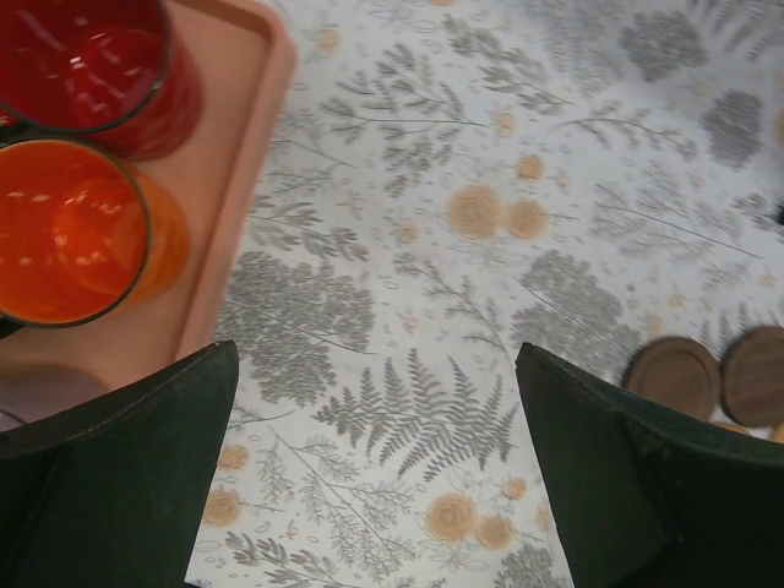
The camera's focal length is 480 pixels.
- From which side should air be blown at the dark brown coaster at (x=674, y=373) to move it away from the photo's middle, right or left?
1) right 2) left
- 2)
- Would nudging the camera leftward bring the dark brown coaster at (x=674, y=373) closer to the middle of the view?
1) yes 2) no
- 2)
